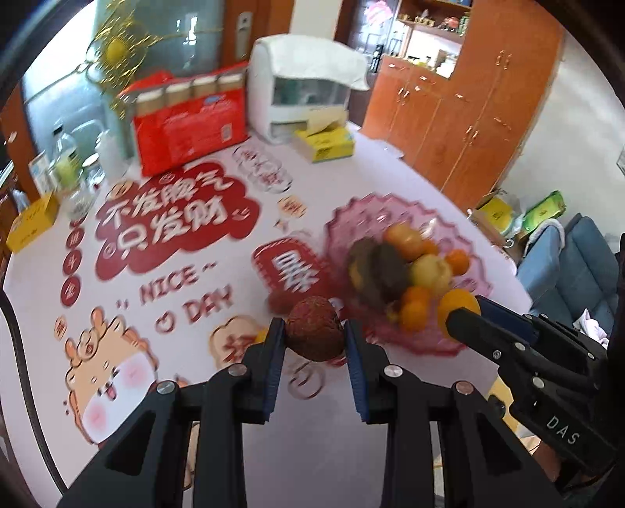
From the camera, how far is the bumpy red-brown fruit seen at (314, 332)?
That's 10.8cm.

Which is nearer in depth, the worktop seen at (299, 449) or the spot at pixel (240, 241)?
Should be the worktop seen at (299, 449).

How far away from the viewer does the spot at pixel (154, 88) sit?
30.7cm from the camera.

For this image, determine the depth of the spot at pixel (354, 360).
It's roughly 9.3cm from the lens.

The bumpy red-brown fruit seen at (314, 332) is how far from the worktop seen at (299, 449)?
That's roughly 19.9cm.

